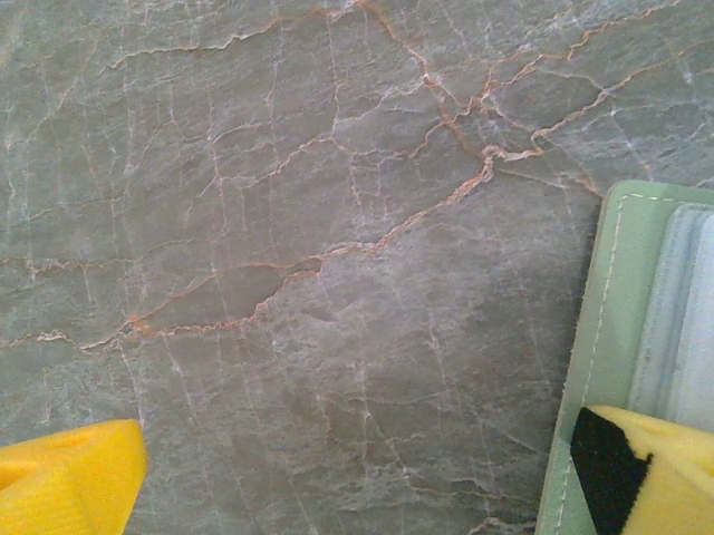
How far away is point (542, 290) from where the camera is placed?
0.349 ft

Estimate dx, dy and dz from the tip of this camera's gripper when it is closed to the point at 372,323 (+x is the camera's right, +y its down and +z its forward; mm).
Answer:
(4, -20, 27)

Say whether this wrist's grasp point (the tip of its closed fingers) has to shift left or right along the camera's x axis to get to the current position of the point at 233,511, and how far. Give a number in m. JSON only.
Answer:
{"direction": "left", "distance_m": 0.036}

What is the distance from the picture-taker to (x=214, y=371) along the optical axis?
0.446ft

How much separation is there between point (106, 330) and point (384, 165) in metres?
0.11

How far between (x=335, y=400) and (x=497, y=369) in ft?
0.14

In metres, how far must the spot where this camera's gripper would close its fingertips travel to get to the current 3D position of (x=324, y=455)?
0.03

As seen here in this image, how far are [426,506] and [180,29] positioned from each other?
173 mm

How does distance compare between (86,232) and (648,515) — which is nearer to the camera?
(648,515)

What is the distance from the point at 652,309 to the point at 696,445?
1.30 inches

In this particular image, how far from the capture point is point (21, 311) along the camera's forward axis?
0.17 meters

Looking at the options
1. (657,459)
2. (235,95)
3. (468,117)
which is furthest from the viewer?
(235,95)

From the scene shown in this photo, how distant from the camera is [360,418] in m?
0.12

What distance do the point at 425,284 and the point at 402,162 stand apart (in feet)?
0.11

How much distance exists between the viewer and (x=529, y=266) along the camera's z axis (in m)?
0.11

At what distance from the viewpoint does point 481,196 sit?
11.3 cm

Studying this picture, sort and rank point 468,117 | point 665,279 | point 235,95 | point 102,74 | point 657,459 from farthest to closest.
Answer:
point 102,74
point 235,95
point 468,117
point 665,279
point 657,459

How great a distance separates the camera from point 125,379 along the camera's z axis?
148mm

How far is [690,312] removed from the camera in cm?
9.2

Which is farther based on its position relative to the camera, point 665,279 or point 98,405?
point 98,405

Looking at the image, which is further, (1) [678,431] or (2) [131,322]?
(2) [131,322]

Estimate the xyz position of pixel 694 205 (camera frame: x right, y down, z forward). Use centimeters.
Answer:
(7.5, -1.4, 9.5)

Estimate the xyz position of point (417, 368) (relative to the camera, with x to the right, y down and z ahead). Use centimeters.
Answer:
(1.7, 2.6, 11.5)

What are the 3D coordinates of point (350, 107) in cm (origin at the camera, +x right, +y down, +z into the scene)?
(0.0, -4.7, 12.9)

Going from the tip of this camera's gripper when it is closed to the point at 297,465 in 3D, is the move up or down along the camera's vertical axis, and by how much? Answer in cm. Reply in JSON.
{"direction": "down", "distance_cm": 2.1}

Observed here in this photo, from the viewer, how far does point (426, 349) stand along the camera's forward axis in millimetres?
114

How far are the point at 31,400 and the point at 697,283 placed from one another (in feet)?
0.69
